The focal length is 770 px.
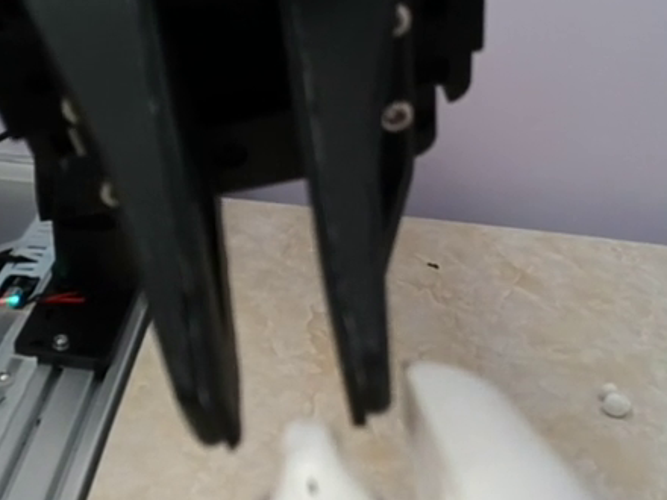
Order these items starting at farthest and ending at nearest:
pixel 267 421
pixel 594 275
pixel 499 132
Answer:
pixel 499 132 → pixel 594 275 → pixel 267 421

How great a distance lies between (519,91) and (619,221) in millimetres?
191

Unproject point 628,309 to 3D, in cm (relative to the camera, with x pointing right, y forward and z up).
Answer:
(25.8, 65.2, -5.2)

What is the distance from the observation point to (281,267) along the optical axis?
652mm

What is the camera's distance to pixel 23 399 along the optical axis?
476 millimetres

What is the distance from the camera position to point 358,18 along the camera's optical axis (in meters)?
0.107

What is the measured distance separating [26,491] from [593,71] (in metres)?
0.616

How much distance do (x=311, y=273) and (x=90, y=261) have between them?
0.612 ft

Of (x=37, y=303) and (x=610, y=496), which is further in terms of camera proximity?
(x=37, y=303)

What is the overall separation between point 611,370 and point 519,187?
26.8 cm

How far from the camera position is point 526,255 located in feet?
2.345

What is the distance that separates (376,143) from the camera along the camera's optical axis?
0.333 ft

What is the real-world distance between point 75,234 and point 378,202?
0.485m

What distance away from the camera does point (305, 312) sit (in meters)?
0.598

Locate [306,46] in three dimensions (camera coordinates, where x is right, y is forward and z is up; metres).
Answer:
(-0.004, 0.105, 0.028)

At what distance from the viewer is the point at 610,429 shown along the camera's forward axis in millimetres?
516

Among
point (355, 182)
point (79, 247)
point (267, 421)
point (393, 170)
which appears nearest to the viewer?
point (355, 182)

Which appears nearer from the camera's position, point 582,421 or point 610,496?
point 610,496

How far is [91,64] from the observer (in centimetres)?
10.5

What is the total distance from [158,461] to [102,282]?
0.170 metres

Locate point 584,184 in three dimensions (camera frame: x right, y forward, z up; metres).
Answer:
(0.262, 0.786, 0.069)

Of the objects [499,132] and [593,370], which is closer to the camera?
[593,370]

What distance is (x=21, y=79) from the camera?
0.141 metres
